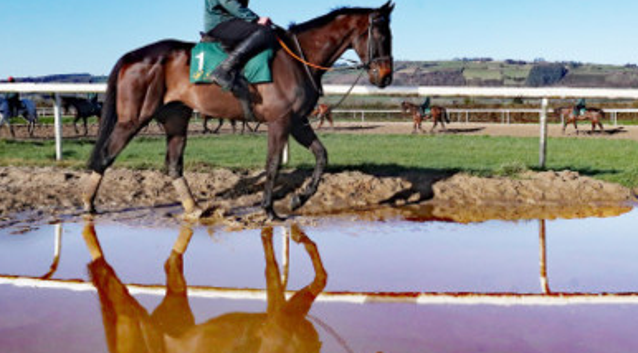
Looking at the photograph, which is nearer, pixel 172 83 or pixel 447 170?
pixel 172 83

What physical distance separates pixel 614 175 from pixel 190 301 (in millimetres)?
8018

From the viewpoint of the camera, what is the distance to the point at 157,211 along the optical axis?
8001 mm

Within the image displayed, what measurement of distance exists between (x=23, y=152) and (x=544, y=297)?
13.0 m

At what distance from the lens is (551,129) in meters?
38.1

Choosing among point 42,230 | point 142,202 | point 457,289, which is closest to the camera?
point 457,289

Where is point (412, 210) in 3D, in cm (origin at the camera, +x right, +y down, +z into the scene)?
(98, 35, 815)

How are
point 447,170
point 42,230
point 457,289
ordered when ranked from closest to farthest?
1. point 457,289
2. point 42,230
3. point 447,170

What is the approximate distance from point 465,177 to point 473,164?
316cm

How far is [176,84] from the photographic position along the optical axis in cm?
759

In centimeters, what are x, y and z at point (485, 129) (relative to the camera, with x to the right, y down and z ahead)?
(823, -233, 3841)

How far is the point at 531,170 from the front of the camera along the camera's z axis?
1054 cm

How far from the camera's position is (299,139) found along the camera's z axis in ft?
25.9

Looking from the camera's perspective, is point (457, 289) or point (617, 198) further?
point (617, 198)

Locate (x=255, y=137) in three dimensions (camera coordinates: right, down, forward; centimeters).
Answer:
(-215, -131, 2676)

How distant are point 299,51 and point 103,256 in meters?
2.93

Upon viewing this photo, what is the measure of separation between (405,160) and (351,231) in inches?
282

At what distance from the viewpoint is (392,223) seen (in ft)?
23.7

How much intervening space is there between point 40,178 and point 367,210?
14.2 feet

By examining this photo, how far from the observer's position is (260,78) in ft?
23.8

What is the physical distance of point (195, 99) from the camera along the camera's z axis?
7539 mm

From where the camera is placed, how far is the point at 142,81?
756 centimetres

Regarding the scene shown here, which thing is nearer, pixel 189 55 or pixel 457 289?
pixel 457 289
